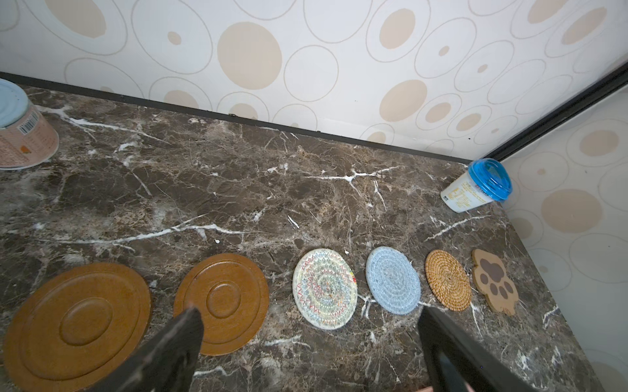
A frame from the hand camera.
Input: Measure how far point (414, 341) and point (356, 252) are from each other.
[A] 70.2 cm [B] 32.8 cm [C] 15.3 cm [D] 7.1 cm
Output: C
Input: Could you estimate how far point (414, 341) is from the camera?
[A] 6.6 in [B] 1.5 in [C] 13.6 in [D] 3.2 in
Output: C
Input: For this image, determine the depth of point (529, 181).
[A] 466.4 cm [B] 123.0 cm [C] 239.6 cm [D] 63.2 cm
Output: D
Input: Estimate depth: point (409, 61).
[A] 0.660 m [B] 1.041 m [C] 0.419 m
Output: C
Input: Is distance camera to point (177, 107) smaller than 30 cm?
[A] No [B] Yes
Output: A
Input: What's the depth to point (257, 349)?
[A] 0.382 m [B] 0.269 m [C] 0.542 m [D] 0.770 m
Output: B
